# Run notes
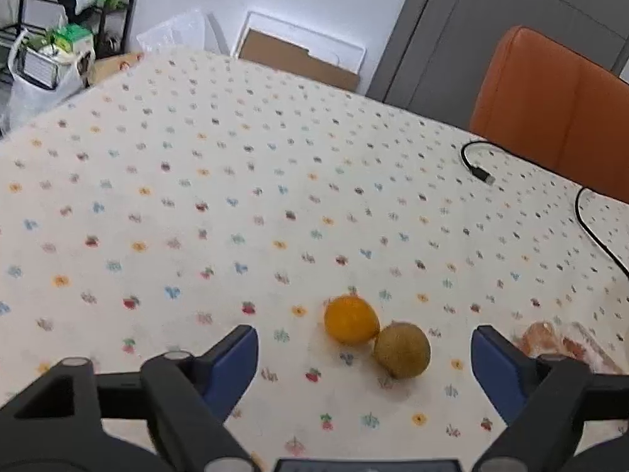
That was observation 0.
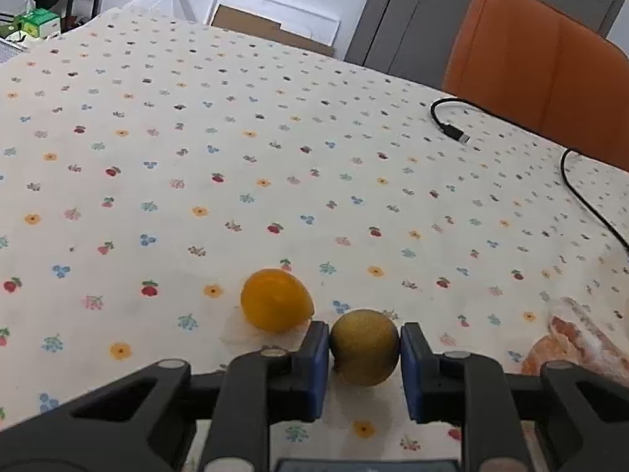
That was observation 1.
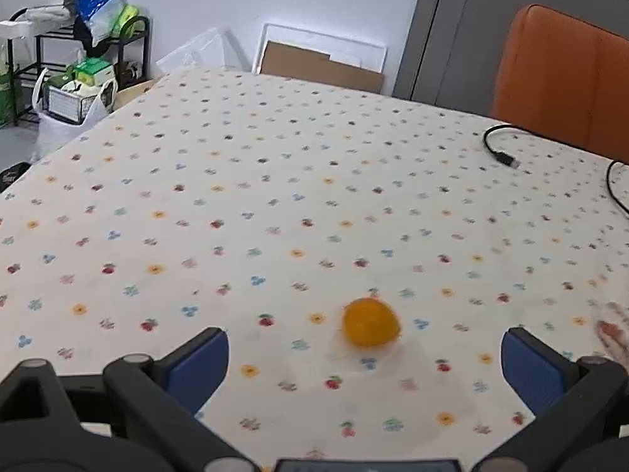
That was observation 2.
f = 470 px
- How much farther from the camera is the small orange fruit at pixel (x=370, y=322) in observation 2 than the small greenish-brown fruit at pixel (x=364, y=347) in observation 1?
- 78 mm
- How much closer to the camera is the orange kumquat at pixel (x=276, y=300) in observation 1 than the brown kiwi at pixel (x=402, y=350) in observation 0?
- 46 mm
